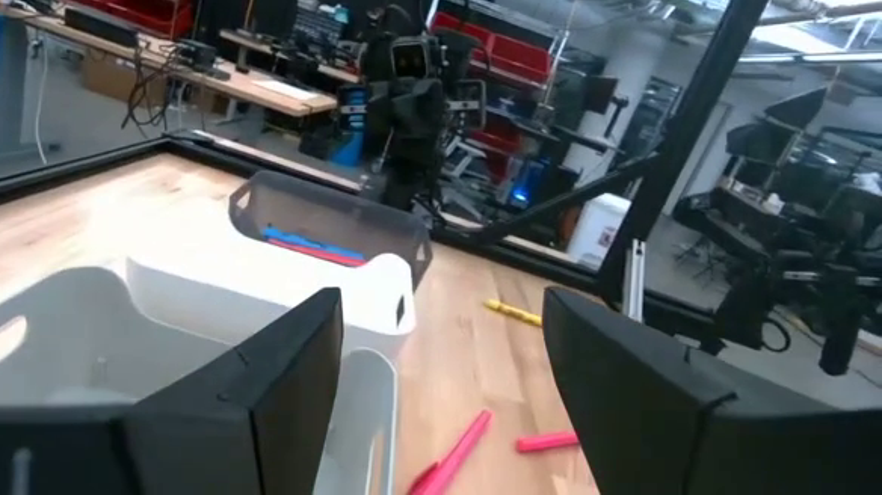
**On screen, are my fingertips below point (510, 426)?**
No.

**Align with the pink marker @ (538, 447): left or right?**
Right.

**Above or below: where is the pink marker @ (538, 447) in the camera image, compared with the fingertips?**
Below.

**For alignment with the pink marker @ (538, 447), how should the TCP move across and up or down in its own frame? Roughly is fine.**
Right 4 inches and down 9 inches.

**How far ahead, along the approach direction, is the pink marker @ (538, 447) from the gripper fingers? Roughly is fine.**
Approx. 8 inches.

